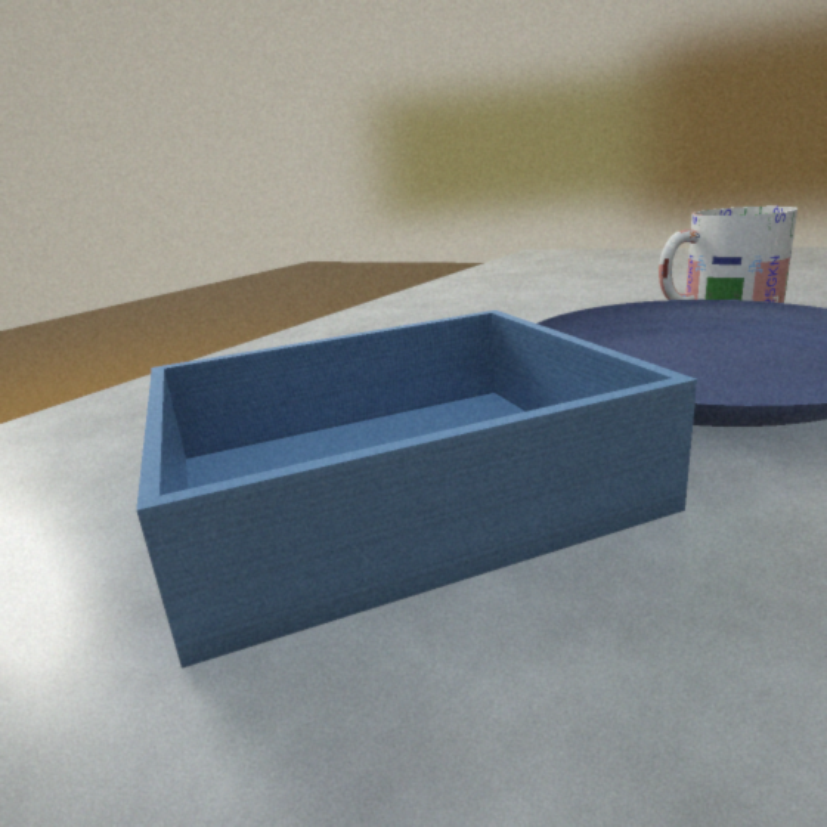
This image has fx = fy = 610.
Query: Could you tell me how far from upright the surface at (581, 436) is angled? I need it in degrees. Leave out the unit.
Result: 0
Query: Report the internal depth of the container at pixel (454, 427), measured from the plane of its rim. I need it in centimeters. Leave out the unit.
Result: 5.0
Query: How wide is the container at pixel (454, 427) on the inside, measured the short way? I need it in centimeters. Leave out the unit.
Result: 14.7
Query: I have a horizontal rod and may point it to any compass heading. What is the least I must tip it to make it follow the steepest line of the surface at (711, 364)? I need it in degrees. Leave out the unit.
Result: 0
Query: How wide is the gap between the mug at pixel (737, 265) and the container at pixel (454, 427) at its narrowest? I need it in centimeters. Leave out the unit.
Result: 20.4
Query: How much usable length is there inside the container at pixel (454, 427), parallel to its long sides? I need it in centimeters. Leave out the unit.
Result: 18.3
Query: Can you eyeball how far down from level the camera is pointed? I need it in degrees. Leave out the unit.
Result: 21
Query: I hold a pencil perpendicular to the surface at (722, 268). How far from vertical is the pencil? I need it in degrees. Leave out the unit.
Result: 90
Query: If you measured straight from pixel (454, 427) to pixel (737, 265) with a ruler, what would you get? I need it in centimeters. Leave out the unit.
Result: 29.1
